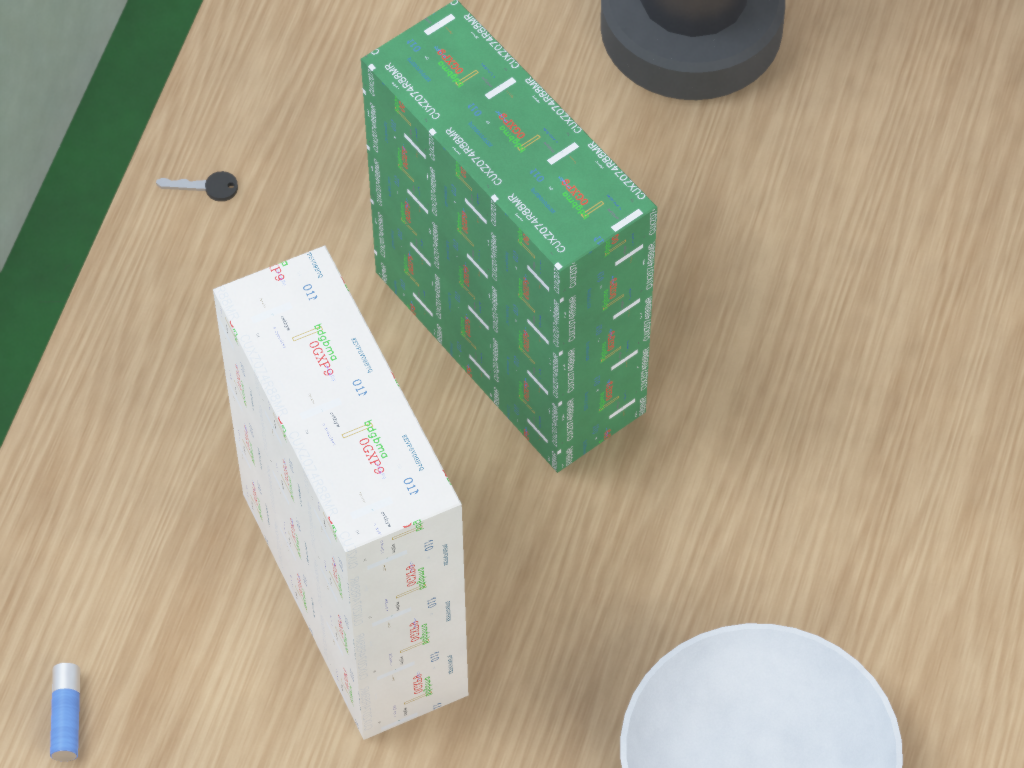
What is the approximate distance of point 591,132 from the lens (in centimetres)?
197.4

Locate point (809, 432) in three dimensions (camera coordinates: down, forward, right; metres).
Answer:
(0.026, 1.872, 0.162)

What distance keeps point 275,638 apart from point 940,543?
1.171ft

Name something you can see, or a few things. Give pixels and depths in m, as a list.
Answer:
- key (210,185): 1.952 m
- box (346,490): 1.617 m

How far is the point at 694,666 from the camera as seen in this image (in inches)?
69.77

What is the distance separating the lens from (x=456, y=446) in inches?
73.57

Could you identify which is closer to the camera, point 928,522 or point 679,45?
point 928,522

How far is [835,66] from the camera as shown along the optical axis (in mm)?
1997

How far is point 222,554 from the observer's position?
1.835 meters

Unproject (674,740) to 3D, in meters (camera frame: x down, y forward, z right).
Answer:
(0.183, 1.769, 0.083)

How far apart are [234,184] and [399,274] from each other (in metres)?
0.124

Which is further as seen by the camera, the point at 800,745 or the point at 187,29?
the point at 187,29

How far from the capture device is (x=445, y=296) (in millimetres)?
1849

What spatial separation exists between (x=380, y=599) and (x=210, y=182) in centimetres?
38.3

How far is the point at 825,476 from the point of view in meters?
1.858

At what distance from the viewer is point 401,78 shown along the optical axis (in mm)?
1745

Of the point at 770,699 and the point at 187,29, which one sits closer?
the point at 770,699

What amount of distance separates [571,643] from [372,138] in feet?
0.933
